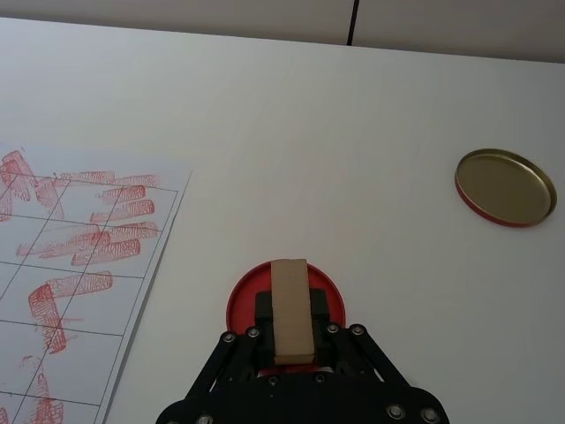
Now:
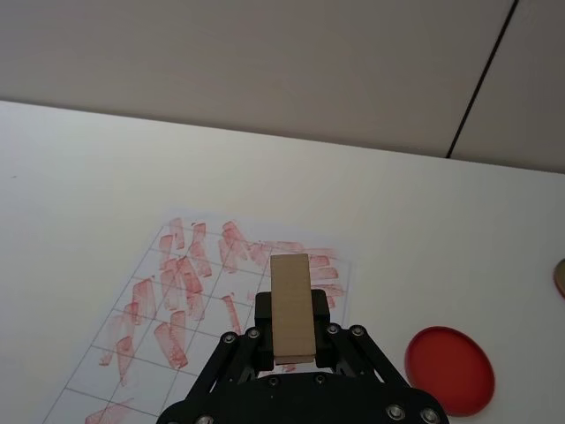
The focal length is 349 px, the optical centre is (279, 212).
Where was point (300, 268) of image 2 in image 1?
moved
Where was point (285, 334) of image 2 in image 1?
moved
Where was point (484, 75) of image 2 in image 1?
out of view
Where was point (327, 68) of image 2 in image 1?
out of view
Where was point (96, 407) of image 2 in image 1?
out of view
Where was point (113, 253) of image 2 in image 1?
out of view
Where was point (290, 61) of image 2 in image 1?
out of view
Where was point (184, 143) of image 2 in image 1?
out of view
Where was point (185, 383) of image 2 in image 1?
out of view
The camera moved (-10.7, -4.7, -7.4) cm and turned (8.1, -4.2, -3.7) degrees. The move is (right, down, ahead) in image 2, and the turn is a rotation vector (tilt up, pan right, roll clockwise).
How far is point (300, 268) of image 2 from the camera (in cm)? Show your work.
Match in image 1: it moved, so can't triangulate
Depth by eye ≈ 16.6 cm
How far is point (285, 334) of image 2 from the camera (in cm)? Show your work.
Match in image 1: it moved, so can't triangulate
Depth by eye ≈ 15.2 cm
